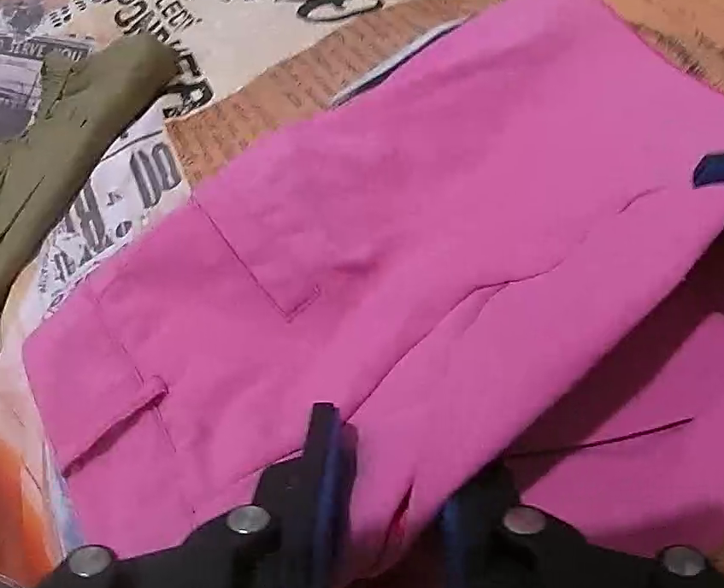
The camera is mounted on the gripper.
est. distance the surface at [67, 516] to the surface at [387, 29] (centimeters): 34.2
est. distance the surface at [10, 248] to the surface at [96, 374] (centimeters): 22.5
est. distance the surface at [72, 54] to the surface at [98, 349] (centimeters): 46.7
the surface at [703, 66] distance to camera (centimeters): 25.1
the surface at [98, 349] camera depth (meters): 0.170
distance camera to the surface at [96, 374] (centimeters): 16.4
